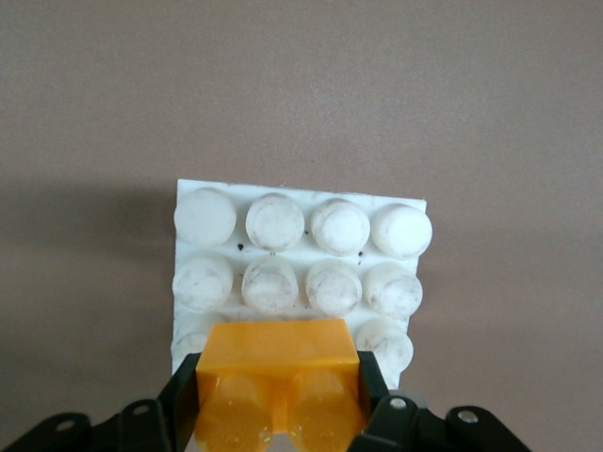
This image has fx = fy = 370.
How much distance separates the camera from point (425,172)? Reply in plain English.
Measured from the camera, point (425,172) is 7.7 inches away.

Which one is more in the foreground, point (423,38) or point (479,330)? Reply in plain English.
Weighing point (423,38) against point (479,330) for camera distance, the nearer is point (423,38).

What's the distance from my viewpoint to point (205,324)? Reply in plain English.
The camera sees point (205,324) at a depth of 7.0 inches.

